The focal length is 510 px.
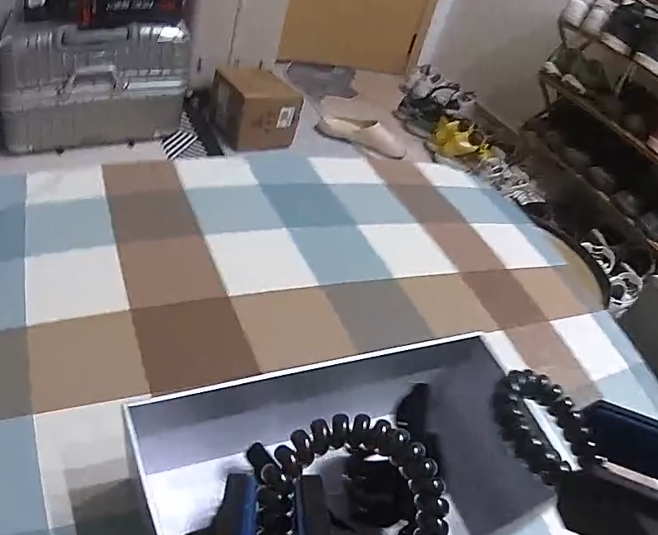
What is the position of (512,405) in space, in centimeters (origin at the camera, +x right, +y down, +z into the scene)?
(5.4, 3.8, 13.6)

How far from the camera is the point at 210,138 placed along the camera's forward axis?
4.492 feet

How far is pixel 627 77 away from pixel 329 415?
5.021 ft

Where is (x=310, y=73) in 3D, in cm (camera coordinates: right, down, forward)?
(-5.8, -80.8, 200.6)

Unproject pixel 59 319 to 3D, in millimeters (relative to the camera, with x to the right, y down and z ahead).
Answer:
(-157, 25, 266)

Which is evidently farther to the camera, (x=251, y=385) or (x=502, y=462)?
(x=502, y=462)

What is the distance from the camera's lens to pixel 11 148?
108.1cm

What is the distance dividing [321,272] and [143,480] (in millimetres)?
226

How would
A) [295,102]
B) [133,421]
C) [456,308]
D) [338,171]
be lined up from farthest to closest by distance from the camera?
[295,102] > [338,171] > [456,308] > [133,421]

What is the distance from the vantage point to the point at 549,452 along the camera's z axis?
0.398ft

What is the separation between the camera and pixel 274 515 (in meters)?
0.112

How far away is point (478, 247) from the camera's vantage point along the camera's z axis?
0.448m

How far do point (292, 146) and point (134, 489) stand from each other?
4.314 ft

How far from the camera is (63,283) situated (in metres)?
0.287

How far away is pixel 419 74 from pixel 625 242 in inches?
45.10

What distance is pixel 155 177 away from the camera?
39.8 centimetres

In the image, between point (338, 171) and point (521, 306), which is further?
point (338, 171)

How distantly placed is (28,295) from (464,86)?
87.05 inches

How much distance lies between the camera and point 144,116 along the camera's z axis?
1205mm

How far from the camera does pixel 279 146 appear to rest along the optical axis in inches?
54.74

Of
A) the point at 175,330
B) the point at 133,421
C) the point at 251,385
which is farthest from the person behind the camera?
the point at 175,330

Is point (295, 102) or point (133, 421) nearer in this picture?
point (133, 421)

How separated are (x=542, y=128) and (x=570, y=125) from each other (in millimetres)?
97
